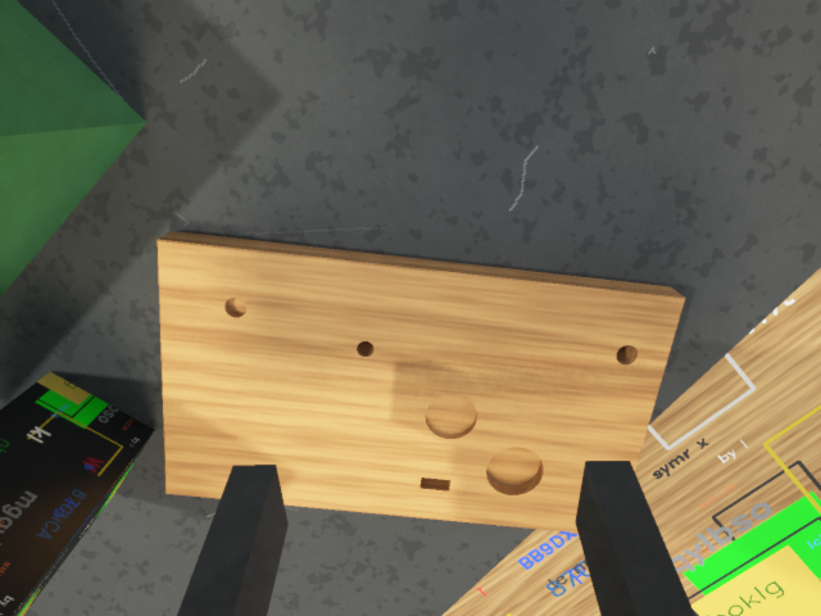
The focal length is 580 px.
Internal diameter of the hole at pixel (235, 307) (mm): 7
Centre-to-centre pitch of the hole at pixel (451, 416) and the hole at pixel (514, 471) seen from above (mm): 33
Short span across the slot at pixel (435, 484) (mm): 5
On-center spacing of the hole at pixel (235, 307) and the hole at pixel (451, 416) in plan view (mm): 83
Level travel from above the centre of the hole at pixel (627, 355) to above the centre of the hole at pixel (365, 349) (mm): 89
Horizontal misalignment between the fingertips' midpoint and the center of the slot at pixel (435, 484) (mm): 43
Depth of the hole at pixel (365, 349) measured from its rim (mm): 11
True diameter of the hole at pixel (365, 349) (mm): 6
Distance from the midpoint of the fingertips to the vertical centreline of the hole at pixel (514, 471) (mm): 50
